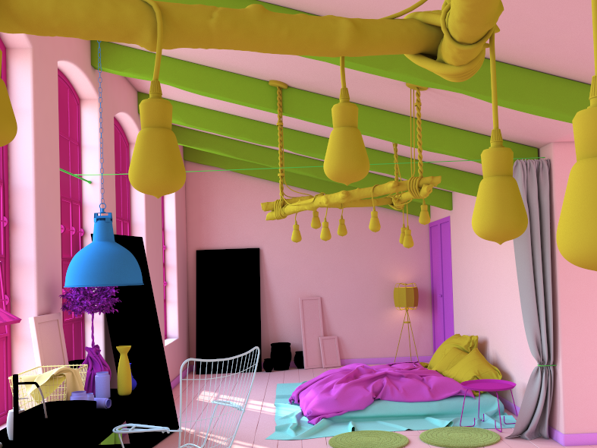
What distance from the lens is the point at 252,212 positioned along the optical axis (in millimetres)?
12447

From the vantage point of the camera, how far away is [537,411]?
6.46m

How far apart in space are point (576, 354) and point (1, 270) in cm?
512

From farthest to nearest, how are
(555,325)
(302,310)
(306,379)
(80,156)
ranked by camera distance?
(302,310) > (306,379) > (80,156) > (555,325)

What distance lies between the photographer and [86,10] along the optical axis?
4.01 ft

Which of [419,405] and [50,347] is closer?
[50,347]

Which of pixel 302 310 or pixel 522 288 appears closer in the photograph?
pixel 522 288

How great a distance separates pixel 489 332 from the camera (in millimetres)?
8681

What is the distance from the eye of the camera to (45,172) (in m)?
5.45

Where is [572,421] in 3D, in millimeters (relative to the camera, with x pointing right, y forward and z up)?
(2631, 6277, -1898)

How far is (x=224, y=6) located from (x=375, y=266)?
8168 mm

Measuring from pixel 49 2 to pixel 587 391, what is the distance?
6.34 m

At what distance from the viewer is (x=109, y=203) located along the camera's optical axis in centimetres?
730

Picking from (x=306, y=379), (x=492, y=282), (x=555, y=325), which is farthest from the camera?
(x=306, y=379)

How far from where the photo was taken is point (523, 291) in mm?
6499

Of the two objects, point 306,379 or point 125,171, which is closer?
point 125,171

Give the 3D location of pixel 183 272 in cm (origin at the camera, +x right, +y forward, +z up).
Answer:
(-202, 1198, -86)

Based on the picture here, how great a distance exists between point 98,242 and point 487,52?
299 centimetres

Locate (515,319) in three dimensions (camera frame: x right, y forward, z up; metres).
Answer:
(2.51, 7.64, -1.10)

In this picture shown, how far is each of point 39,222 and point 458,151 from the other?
399cm

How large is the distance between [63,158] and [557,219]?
4.79 m

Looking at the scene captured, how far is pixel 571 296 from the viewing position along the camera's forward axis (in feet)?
20.9

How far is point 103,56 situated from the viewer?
6.83m
